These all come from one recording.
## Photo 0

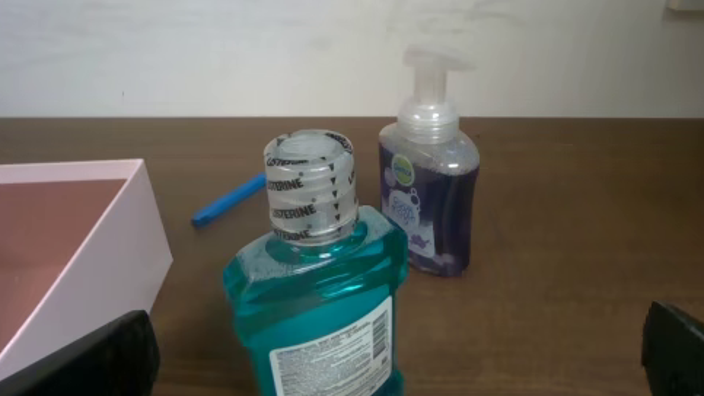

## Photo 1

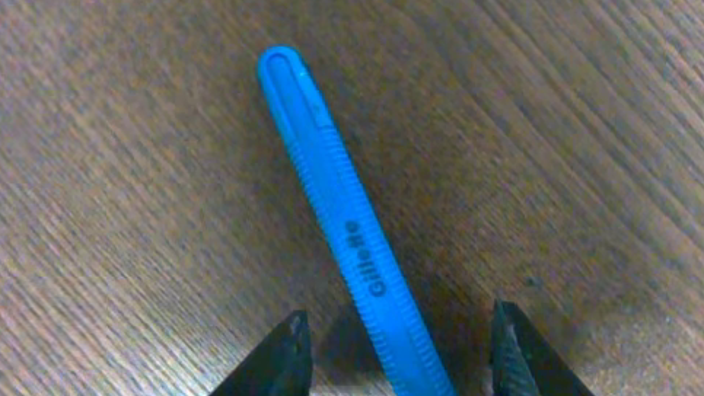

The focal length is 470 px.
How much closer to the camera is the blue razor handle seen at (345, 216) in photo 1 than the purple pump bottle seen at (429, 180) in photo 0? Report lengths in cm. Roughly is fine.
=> 23 cm
